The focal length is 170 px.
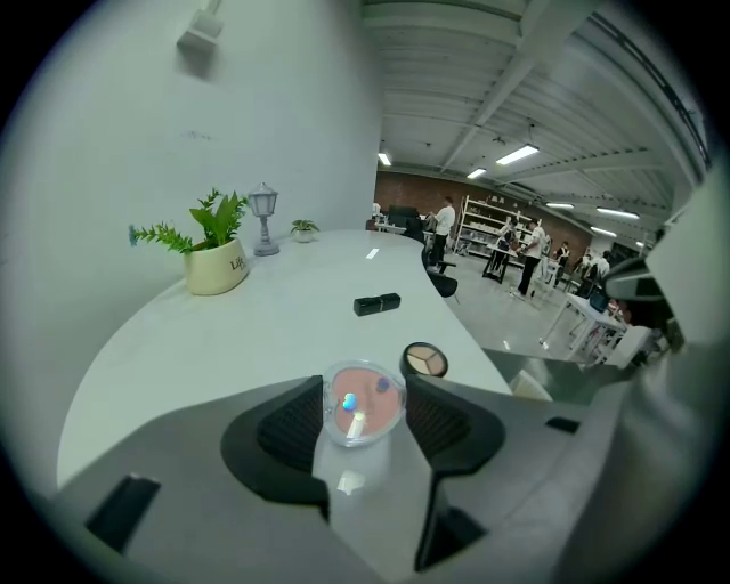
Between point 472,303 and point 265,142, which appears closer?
point 265,142

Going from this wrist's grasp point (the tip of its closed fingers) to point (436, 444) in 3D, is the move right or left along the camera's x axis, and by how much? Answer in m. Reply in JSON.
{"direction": "right", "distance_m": 0.024}

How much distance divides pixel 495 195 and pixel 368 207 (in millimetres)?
5467

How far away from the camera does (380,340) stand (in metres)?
0.21

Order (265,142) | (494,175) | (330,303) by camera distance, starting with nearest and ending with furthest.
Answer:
(330,303) < (265,142) < (494,175)

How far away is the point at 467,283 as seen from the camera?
3.21 metres

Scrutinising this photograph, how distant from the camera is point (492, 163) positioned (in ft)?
10.50

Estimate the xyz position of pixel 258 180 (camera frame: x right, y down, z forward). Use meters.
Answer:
(-0.322, -0.341, 0.428)

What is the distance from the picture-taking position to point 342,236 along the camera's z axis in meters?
0.71

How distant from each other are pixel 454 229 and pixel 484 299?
343.2cm

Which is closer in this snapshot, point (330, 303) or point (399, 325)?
point (399, 325)

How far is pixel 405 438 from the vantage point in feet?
0.36

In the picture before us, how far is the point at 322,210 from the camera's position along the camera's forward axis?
857 mm

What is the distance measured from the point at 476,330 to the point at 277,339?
2346 mm

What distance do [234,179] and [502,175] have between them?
20.750 ft

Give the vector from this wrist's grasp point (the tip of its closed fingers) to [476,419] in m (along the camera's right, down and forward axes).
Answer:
(0.029, -0.011, -0.067)

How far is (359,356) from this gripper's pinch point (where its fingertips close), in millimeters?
77

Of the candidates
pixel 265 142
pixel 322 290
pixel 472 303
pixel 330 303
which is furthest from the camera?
pixel 472 303

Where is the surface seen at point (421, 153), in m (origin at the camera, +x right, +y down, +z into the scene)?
(1.577, -3.733, 3.786)

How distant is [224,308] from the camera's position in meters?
0.22

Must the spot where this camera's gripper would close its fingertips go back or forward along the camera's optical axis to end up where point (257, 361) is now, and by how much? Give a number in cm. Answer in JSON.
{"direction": "forward", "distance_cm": 5.0}

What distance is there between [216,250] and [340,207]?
38.48 inches

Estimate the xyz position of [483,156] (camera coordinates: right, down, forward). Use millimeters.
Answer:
(2914, -3273, 3032)

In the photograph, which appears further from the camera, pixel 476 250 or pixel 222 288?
pixel 476 250

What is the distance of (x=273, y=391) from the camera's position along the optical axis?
0.06m

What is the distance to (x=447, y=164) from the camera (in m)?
3.91

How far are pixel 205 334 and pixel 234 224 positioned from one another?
0.21 meters
